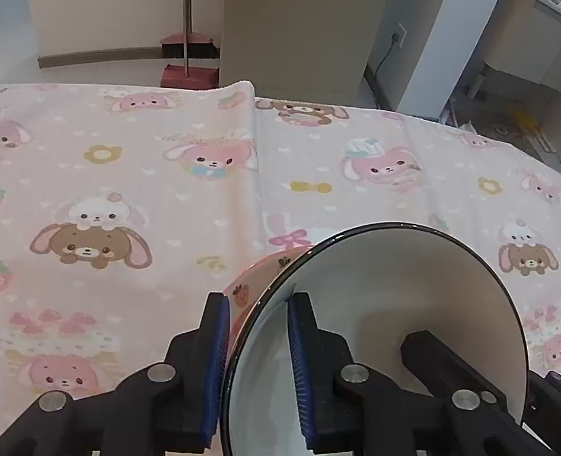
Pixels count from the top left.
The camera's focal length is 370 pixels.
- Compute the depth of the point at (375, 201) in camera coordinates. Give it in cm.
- 30.8 cm.
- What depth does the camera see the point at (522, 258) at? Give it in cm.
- 30.2 cm.
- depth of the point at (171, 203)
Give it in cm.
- 27.2 cm.
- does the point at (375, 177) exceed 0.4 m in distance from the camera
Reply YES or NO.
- NO.
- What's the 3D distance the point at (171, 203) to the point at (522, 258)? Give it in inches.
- 12.9 in.
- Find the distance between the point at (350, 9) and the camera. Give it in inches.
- 38.5 in.
